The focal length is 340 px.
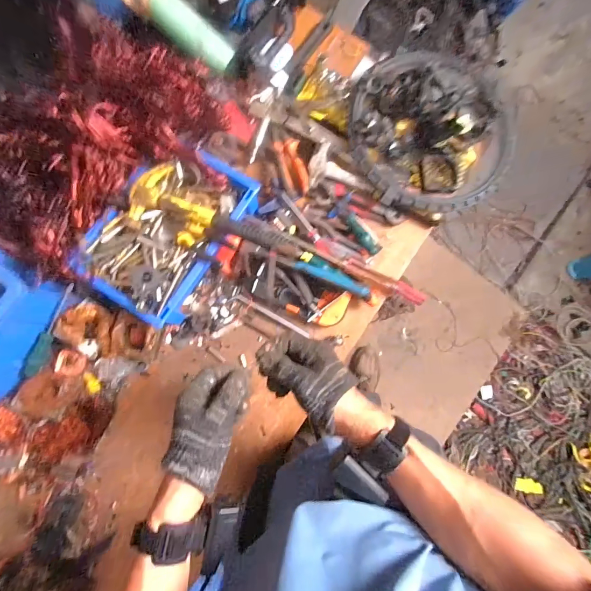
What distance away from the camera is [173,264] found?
1.991 ft

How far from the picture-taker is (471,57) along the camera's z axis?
66.70 inches

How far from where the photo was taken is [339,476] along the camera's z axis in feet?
1.289

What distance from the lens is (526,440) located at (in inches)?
54.65

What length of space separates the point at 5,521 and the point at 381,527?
709 millimetres

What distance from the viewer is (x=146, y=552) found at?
1.044ft

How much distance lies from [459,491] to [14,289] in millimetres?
634

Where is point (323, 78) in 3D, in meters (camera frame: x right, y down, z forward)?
(0.062, -0.476, 0.735)

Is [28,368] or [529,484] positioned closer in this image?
[28,368]

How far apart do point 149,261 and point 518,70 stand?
6.462 ft

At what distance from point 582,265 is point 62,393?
1837 mm

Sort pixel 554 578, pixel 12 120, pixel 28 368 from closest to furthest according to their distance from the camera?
1. pixel 554 578
2. pixel 12 120
3. pixel 28 368

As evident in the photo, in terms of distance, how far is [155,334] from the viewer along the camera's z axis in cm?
61.7

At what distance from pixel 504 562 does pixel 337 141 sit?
71.1 cm

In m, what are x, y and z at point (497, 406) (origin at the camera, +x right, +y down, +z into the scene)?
(0.847, 0.463, 1.404)

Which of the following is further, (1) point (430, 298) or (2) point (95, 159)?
(1) point (430, 298)

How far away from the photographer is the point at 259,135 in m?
0.711

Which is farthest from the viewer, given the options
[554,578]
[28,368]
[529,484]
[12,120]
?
[529,484]

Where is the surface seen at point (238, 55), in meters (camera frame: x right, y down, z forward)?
(-0.119, -0.500, 0.698)

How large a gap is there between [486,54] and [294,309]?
1.858m

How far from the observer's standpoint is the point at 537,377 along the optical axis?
1.408 metres

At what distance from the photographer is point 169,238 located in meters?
0.619

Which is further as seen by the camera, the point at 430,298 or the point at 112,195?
the point at 430,298
